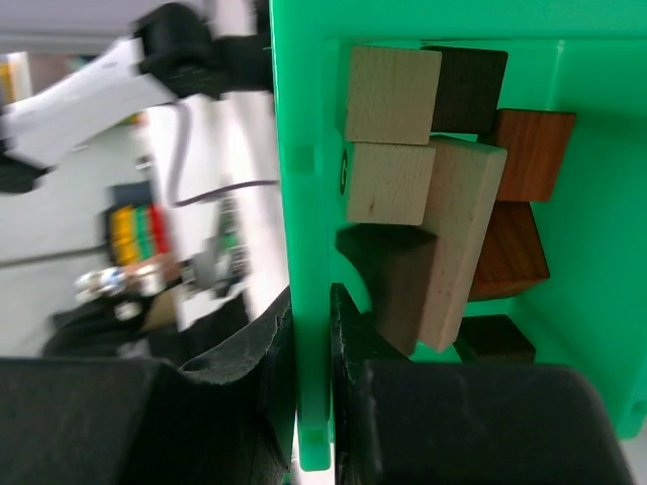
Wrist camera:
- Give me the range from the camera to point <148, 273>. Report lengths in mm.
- around 1141 millimeters
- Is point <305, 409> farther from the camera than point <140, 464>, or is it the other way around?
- point <305, 409>
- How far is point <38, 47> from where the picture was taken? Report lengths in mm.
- around 637 millimeters
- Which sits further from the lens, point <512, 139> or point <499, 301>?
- point <499, 301>
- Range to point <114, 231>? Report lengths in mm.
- around 2156 millimeters
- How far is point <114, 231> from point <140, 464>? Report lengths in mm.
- around 2423 millimeters
